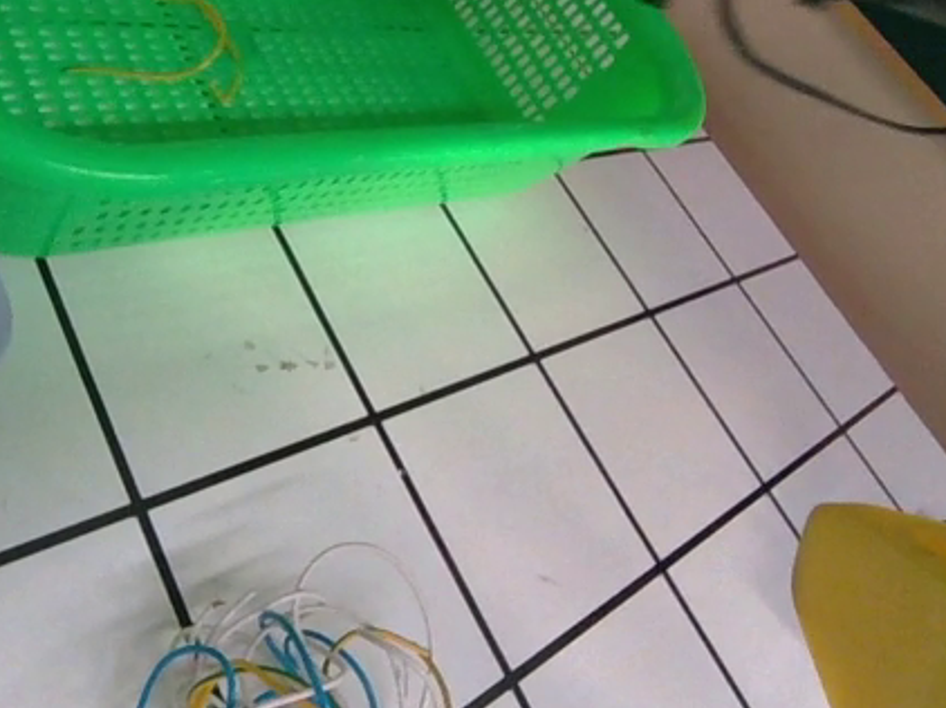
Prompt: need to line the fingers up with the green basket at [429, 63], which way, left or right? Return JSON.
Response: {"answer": "right"}

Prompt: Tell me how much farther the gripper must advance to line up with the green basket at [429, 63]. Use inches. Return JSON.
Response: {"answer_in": 16.0}

